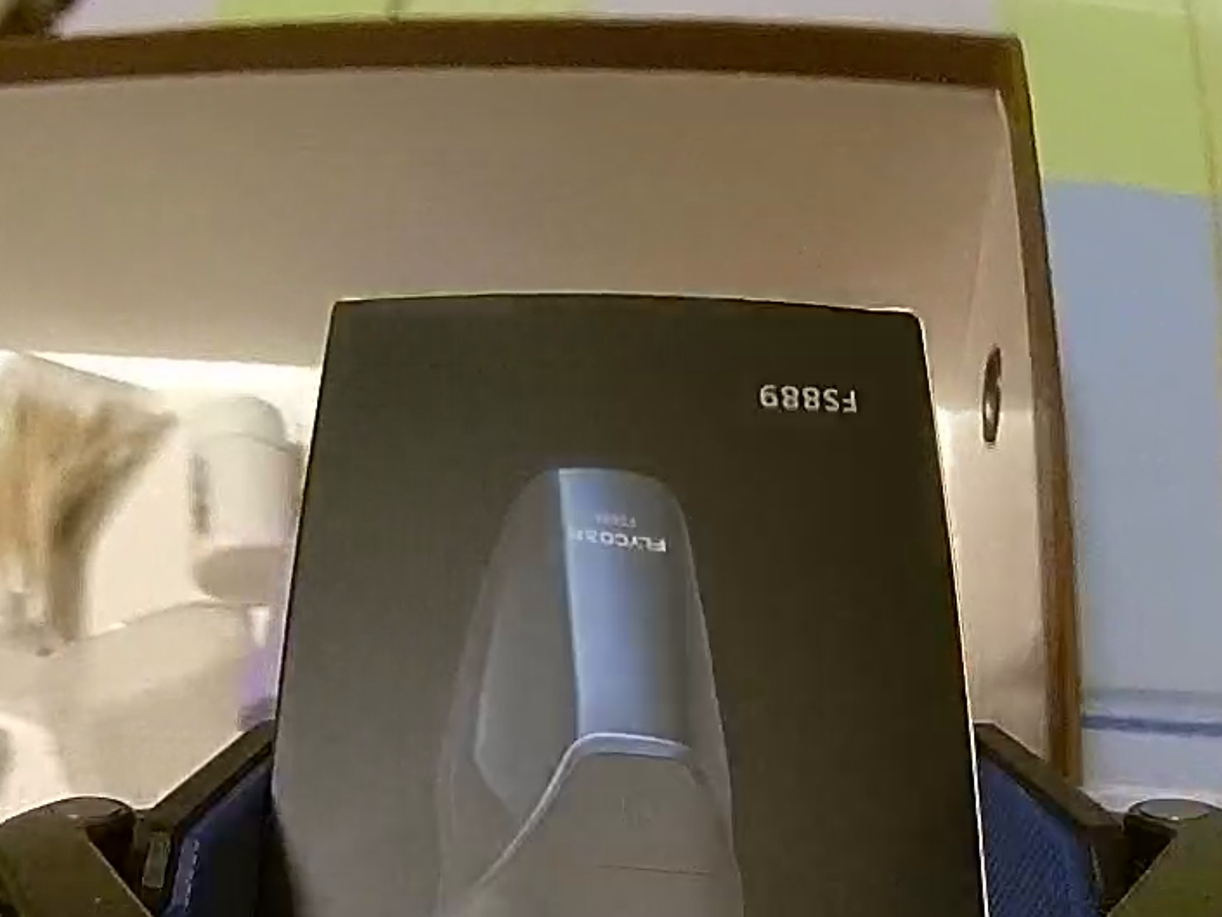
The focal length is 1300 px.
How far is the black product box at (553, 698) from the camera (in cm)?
13.1
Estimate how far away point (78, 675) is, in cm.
29.9
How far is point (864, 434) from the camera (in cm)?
14.2
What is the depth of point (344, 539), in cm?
13.3
